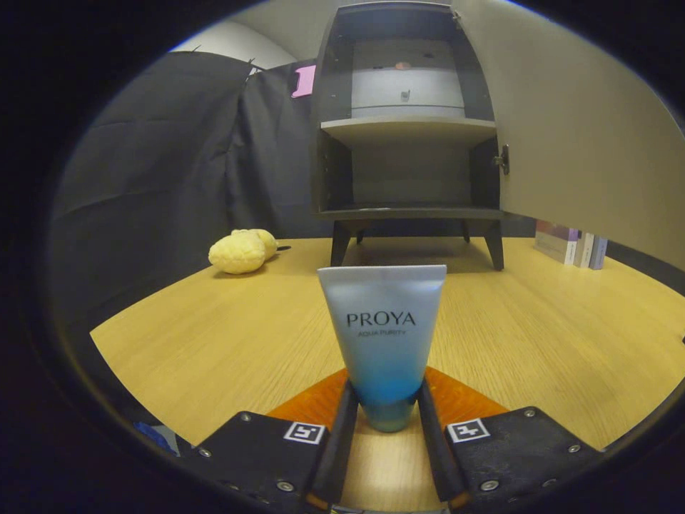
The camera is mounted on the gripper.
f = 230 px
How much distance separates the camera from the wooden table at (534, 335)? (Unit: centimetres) The camera is 17 cm from the wooden table at (534, 335).
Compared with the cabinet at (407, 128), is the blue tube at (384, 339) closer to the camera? Yes
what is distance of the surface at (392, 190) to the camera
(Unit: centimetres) The surface at (392, 190) sits about 60 cm away.
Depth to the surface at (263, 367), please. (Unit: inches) 7 in.
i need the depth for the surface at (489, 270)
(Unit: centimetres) That's 38 cm.
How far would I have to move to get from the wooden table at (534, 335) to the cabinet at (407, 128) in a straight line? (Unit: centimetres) About 43 cm apart.
